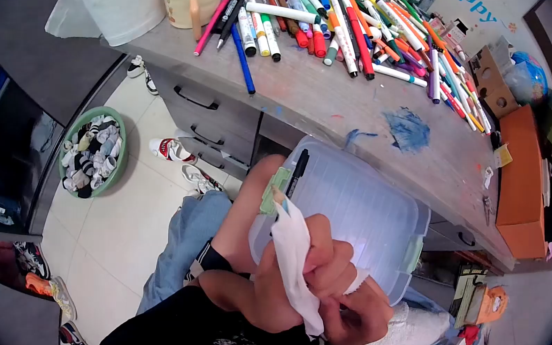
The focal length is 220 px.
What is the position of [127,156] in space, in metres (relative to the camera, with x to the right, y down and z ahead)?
(-0.780, -0.081, 0.932)

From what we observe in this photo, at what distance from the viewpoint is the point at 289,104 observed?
9.71 inches

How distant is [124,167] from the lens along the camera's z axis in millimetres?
936

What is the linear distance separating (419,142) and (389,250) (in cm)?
19.0

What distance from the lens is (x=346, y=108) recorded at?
0.261m

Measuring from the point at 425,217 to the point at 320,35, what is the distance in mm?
384

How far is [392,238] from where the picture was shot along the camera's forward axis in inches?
12.93

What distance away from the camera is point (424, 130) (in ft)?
0.935

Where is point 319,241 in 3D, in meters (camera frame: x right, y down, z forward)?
(0.028, 0.044, 0.131)

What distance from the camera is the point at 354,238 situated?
31.1cm

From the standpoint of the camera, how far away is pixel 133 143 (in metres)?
0.946

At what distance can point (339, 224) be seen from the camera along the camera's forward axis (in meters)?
0.313

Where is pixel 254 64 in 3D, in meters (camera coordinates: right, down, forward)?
(-0.027, -0.141, 0.255)

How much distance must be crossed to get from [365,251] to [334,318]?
17.4 centimetres

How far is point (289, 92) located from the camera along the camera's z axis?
25.1cm
